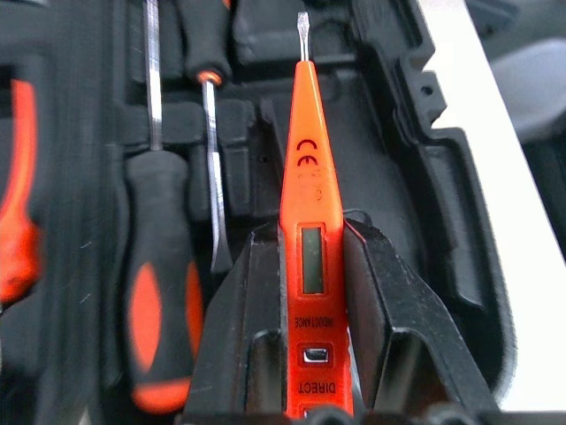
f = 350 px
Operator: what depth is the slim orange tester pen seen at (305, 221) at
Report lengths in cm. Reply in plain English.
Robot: Close to 9 cm.
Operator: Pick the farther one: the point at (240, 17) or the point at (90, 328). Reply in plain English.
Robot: I think the point at (240, 17).
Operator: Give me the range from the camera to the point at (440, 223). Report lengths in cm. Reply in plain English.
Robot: That's 13 cm.
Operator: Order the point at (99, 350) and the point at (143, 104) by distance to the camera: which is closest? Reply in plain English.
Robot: Looks like the point at (99, 350).
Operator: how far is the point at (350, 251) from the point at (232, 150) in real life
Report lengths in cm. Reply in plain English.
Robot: About 8 cm.
